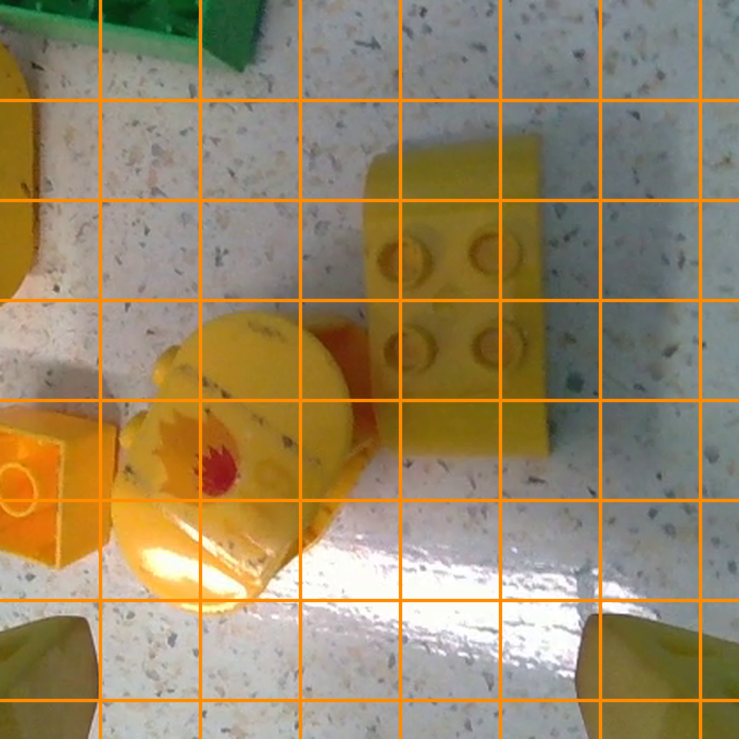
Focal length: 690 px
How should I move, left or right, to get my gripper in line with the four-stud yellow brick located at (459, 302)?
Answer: right
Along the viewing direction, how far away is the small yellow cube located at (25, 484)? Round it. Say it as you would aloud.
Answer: seventeen centimetres
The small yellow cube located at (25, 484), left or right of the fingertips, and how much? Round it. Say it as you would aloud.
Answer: seven centimetres left
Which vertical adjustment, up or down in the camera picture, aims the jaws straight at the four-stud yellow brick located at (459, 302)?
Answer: up
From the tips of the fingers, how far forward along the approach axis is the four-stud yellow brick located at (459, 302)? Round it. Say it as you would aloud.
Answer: five centimetres
